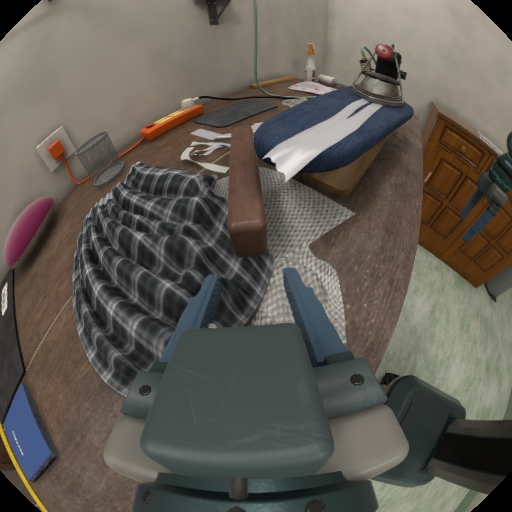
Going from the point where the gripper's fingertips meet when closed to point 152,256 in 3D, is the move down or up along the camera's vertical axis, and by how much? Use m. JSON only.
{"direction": "up", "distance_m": 0.020}

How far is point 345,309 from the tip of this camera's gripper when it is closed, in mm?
96

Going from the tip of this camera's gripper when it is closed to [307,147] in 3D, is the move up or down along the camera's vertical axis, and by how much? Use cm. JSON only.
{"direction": "up", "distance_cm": 11.0}

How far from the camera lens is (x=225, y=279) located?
0.544ft

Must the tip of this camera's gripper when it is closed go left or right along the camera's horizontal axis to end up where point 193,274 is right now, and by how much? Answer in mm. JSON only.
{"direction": "left", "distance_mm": 51}

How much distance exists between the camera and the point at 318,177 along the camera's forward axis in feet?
0.835

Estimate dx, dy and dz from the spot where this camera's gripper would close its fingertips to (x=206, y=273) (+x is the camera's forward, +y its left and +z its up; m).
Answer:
(0.022, 0.044, 0.003)

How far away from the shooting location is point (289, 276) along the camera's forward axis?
0.148m

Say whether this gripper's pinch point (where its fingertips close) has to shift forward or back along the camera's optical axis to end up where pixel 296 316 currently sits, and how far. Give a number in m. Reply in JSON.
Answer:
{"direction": "back", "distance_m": 0.053}

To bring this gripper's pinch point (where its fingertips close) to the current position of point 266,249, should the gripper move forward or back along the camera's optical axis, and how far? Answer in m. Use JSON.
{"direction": "forward", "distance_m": 0.033}

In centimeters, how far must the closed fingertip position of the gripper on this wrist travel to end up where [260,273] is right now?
3.3

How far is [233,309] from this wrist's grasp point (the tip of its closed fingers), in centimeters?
3.1

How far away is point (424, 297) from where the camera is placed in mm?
905

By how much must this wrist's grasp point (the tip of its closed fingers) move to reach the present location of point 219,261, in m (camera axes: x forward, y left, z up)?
(0.041, 0.035, 0.015)

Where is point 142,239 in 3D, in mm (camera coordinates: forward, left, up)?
(183, 116, 17)

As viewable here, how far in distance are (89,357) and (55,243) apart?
27.5 cm

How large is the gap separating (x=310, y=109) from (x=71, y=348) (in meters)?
0.435

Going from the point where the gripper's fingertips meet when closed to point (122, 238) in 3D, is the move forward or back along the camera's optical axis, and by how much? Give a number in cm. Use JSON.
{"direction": "forward", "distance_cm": 2.3}

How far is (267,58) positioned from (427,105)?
107.8 cm

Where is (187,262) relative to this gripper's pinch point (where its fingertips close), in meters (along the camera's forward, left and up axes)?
(0.017, 0.062, 0.014)
